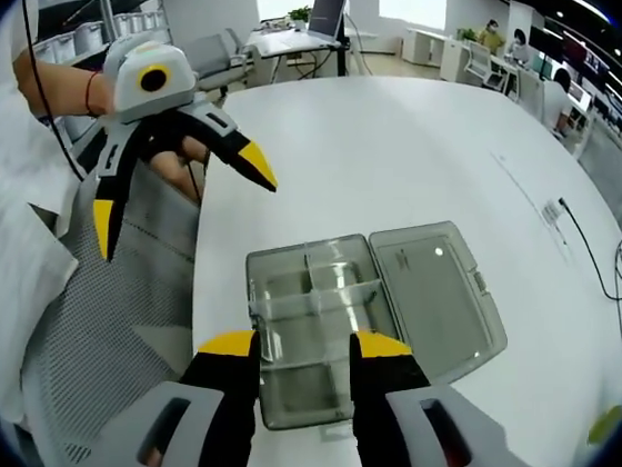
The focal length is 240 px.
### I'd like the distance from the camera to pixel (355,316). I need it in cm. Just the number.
22.4

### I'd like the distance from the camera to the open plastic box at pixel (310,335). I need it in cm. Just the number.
21.6

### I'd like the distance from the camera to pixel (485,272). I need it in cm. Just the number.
23.6

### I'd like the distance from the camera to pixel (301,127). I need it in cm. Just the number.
44.3

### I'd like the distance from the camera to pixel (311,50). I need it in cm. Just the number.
59.5

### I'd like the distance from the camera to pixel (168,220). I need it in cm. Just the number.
27.4

